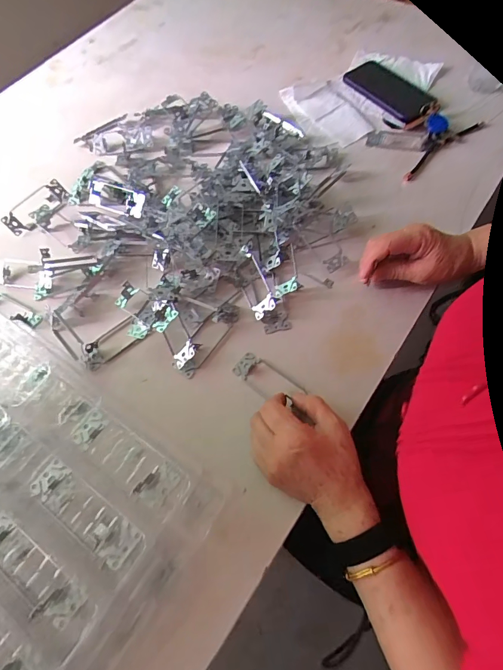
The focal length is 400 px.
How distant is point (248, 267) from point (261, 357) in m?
0.14

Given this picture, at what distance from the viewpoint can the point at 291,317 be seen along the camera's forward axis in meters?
0.52

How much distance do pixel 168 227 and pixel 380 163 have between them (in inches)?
14.00

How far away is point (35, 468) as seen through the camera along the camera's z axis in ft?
1.15

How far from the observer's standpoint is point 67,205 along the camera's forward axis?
0.65m

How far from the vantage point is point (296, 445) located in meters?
0.38

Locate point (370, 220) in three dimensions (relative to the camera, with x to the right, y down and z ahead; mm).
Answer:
(176, -170, 586)

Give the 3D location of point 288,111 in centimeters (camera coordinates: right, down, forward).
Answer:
(6.6, -40.2, 71.5)

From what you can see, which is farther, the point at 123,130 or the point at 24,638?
the point at 123,130

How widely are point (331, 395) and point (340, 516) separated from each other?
13.8 centimetres

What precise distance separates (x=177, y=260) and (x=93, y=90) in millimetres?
474

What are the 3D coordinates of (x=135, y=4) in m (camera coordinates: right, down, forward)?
(-0.268, -0.764, 0.918)

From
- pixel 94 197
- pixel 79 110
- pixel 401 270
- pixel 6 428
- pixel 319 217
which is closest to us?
pixel 6 428

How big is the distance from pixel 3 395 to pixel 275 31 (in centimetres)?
89.0

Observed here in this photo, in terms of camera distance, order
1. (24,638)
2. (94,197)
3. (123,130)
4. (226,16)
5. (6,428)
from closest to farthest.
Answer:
(24,638), (6,428), (94,197), (123,130), (226,16)

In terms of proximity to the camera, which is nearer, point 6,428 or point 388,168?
point 6,428

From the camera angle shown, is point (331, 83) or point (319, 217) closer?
point (319, 217)

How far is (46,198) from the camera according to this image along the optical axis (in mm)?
638

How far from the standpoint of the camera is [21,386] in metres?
0.39

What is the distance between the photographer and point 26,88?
2.552ft

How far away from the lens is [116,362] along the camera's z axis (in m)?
0.51

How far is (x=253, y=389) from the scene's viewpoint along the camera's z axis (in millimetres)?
477

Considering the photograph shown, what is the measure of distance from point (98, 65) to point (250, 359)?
2.381 ft
